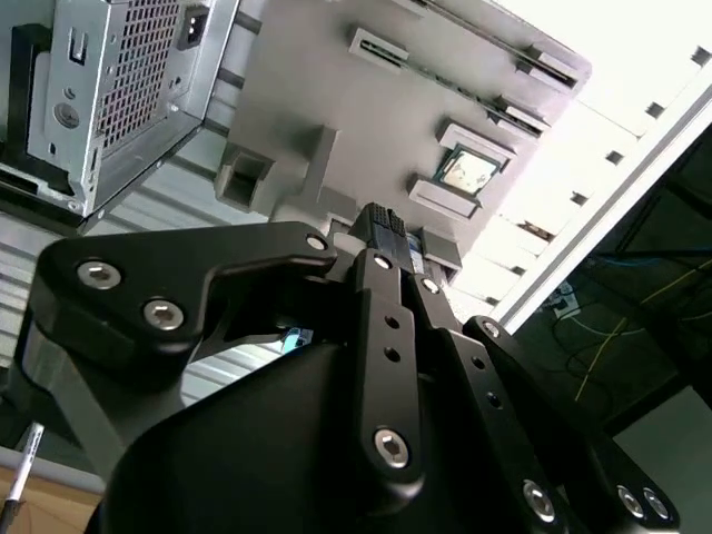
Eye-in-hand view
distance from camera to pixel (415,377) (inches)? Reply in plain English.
From the lens, pixel (415,377) is about 3.3 inches away.
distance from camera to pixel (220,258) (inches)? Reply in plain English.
From the lens, pixel (220,258) is about 3.6 inches away.
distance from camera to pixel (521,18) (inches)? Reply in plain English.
From the lens, pixel (521,18) is about 11.3 inches away.
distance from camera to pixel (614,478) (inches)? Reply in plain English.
From the lens, pixel (614,478) is about 3.3 inches away.
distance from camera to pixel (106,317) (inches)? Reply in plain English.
From the lens, pixel (106,317) is about 2.6 inches away.
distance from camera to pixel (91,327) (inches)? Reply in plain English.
From the lens, pixel (91,327) is about 2.6 inches away.
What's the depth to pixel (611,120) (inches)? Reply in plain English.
The depth of pixel (611,120) is 12.8 inches.
